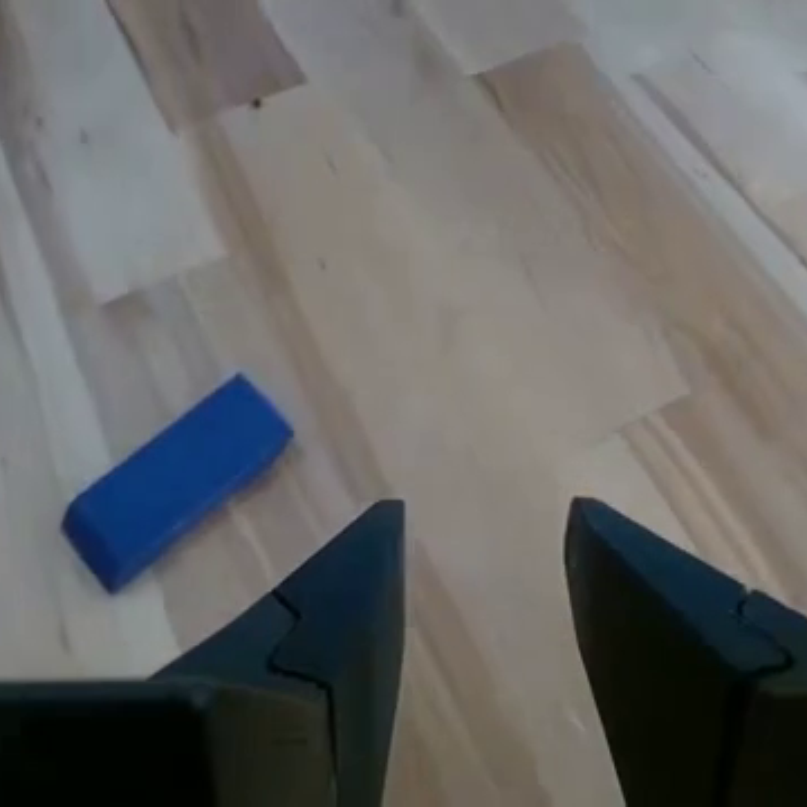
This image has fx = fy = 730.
To centre the block seen at x=178, y=476 in view, should the wrist camera pan right or left? Left
Which side of the frame should the arm head for if it wants to avoid the block seen at x=178, y=476: right or left? Right
